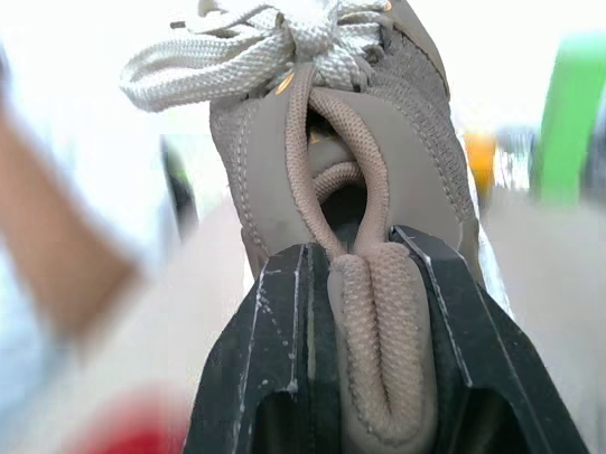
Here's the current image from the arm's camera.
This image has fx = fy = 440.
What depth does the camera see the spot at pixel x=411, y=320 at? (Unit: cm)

The depth is 6.3 cm.

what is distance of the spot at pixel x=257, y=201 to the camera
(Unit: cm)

I'd estimate 10.0 cm.

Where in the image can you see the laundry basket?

There isn't a laundry basket in this view.

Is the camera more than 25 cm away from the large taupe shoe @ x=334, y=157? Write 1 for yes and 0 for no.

0

